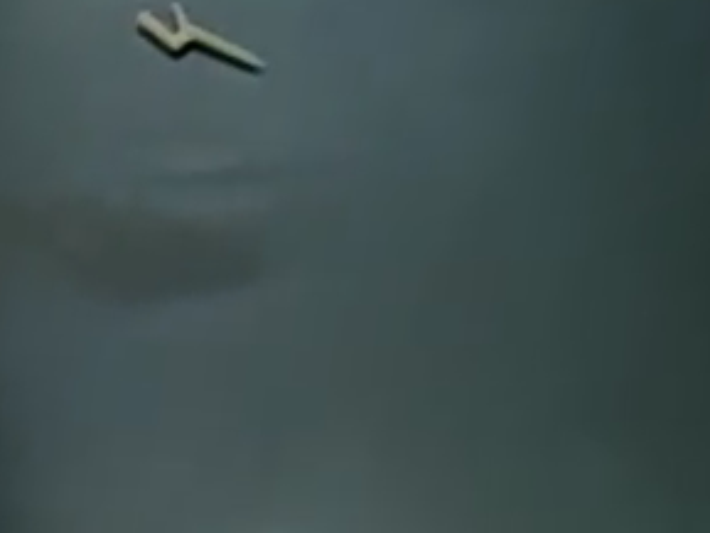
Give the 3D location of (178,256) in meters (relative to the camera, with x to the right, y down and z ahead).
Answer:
(-0.034, -0.002, 0.314)

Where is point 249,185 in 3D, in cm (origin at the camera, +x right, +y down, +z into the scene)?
(-2.1, -1.6, 32.0)

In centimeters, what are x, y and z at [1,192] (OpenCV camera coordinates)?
(-7.0, -1.4, 31.6)

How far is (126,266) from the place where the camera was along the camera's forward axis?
1.029ft

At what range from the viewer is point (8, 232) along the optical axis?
0.314 metres

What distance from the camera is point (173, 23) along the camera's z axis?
338 millimetres

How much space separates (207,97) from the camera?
0.330 meters

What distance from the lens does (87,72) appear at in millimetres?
336

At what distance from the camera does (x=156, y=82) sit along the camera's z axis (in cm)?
33.4

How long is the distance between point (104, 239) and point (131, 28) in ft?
0.175

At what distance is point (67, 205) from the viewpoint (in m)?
0.316

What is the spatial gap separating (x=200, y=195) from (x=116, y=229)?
18 millimetres

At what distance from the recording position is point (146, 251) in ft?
1.031

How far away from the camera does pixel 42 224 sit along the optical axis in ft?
1.031
